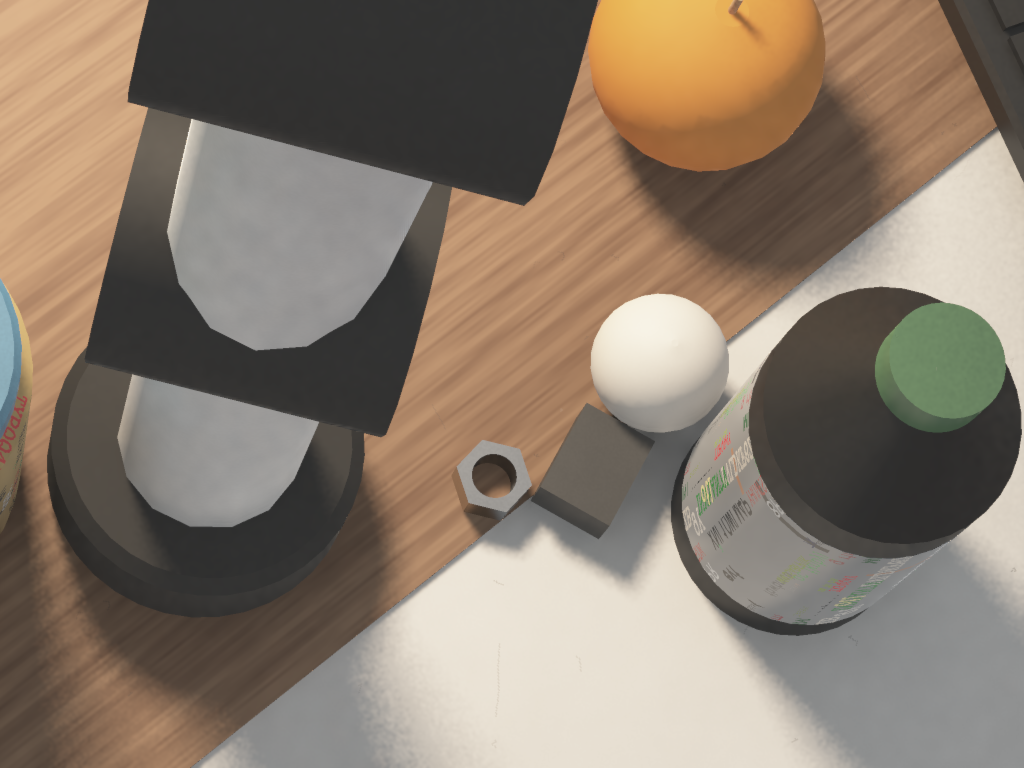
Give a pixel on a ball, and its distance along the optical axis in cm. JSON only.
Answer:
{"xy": [659, 363], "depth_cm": 97.0}

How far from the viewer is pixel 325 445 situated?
37.40 inches

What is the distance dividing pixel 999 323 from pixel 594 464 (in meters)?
0.140

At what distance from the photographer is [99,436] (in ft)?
3.083

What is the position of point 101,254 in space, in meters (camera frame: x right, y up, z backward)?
(-0.118, 0.037, -0.991)

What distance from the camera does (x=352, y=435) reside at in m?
0.952

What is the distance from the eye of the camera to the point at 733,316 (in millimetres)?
1019

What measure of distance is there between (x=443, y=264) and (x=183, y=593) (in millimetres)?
136

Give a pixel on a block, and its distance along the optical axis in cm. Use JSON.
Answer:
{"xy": [593, 471], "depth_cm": 98.1}

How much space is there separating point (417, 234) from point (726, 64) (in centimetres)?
22.3

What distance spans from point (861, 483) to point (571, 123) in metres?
0.194

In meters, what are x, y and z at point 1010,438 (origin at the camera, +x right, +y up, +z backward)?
(0.130, -0.014, -0.897)

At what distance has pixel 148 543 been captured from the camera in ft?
3.063

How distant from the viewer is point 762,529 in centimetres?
92.5

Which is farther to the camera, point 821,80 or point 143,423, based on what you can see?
point 821,80

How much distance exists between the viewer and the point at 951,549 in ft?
3.321

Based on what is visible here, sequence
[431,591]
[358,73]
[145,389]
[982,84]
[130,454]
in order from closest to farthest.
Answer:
1. [358,73]
2. [145,389]
3. [130,454]
4. [431,591]
5. [982,84]

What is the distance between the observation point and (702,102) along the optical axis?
0.977 m

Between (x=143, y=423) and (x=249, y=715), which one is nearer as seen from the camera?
(x=143, y=423)
